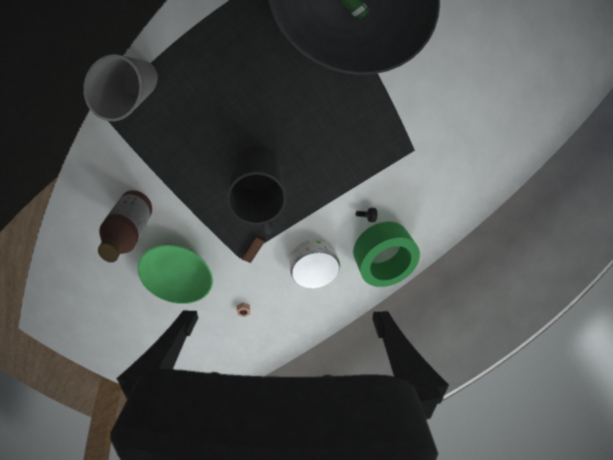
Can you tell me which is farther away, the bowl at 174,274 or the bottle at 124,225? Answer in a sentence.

As for the bowl at 174,274 and the bottle at 124,225, the farther away is the bowl.

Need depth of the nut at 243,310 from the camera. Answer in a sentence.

As far as I can tell, the nut at 243,310 is 57.1 centimetres from the camera.

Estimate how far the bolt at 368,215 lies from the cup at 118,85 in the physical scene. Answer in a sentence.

In the real scene, the cup at 118,85 and the bolt at 368,215 are separated by 40.9 centimetres, point to point.

